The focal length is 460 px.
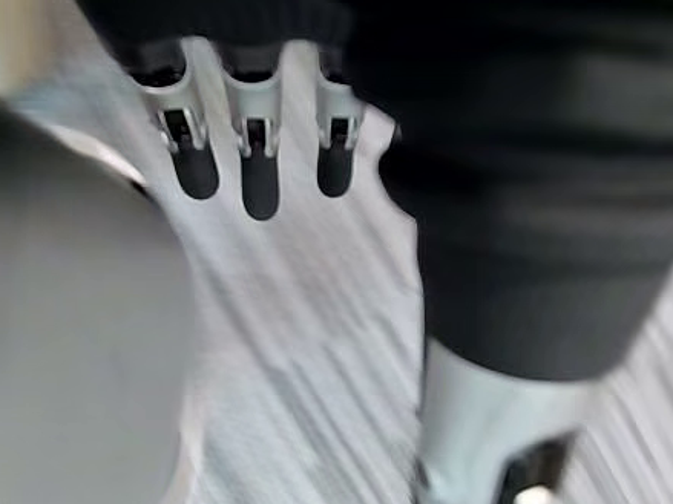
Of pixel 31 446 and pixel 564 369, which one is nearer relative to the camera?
pixel 564 369

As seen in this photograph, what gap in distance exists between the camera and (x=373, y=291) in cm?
68.6

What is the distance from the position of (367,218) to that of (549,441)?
0.643m

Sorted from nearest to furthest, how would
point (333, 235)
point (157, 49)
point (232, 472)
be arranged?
point (157, 49)
point (232, 472)
point (333, 235)

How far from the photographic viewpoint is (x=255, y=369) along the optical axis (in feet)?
1.930

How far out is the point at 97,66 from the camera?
1.851 ft

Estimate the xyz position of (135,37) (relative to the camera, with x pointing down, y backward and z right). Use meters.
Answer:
(-0.039, -0.086, -0.037)

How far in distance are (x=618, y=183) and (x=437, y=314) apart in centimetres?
2.7

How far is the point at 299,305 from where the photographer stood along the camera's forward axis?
0.631 metres

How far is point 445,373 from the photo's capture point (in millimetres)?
68

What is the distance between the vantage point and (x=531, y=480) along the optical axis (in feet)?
0.228

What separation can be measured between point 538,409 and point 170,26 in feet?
0.277

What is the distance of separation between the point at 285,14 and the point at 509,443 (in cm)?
7.1

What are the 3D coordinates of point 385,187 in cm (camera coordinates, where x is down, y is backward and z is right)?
(-1.0, -7.2, 0.7)

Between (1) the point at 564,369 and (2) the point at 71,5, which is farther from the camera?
(2) the point at 71,5

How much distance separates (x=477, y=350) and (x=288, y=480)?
23.57 inches

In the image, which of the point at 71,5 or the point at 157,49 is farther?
the point at 71,5

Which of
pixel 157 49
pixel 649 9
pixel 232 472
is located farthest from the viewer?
pixel 232 472

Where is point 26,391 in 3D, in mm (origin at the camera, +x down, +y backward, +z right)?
(38, -118, -84)

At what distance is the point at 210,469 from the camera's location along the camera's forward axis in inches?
21.43

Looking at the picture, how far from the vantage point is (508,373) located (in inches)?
2.52

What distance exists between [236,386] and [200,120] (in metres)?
0.480

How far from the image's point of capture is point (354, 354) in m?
0.656
